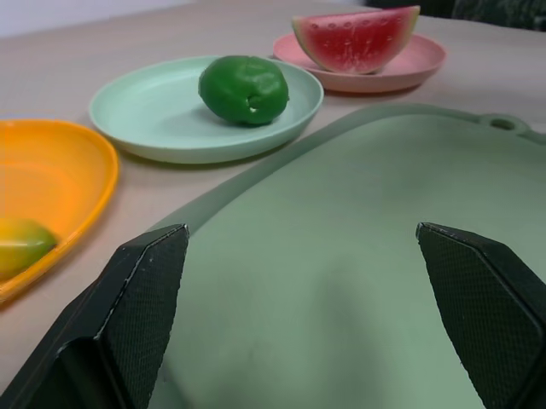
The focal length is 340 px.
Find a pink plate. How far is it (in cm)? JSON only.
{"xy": [421, 59], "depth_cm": 38.7}
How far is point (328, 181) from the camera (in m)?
0.22
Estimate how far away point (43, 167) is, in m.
0.24
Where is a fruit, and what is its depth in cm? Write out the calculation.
Pixel: (355, 43)
Endpoints: (302, 48), (409, 38)
Apparent size = sqrt((409 - 302)**2 + (48 - 38)**2) = 107 px
True size ~ 10.9 cm
Distance = focal length * true size / apparent size = 340 * 10.9 / 107 = 34.6 cm
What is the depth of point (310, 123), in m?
0.28
